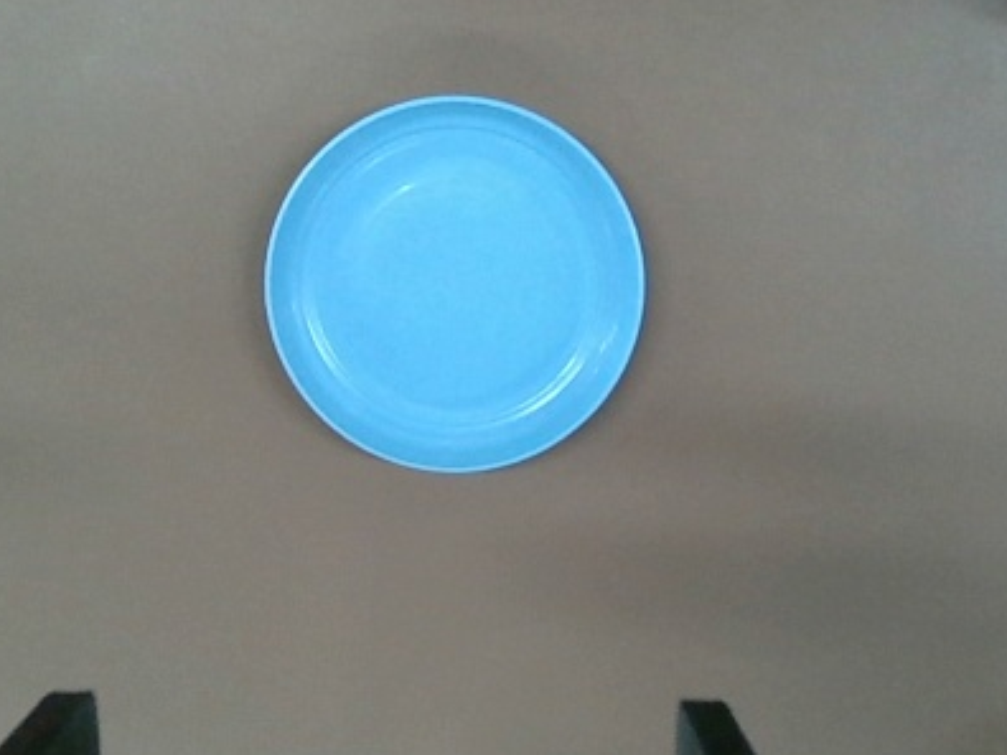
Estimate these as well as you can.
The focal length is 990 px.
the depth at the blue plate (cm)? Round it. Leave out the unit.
53

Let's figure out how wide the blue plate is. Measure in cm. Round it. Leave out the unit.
20

